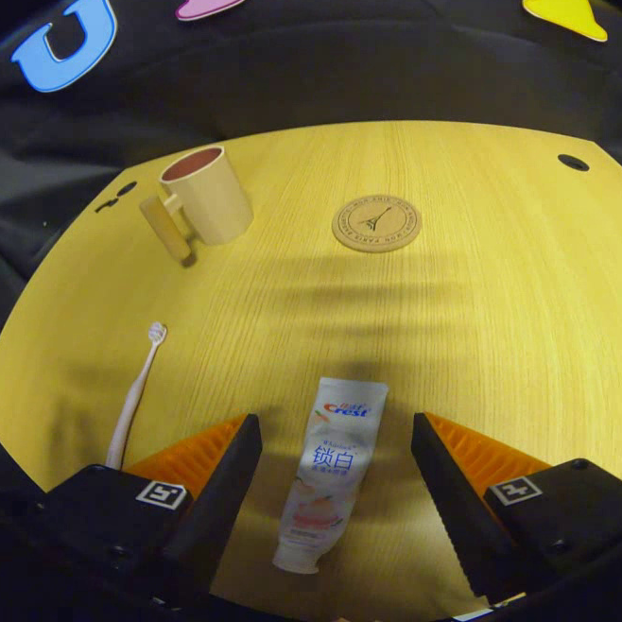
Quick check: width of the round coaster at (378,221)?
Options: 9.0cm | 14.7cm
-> 9.0cm
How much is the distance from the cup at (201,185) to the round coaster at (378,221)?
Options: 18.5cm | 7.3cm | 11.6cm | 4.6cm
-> 18.5cm
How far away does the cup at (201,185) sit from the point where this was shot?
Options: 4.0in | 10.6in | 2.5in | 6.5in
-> 10.6in
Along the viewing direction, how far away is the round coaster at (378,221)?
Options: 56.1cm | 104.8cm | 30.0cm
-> 30.0cm
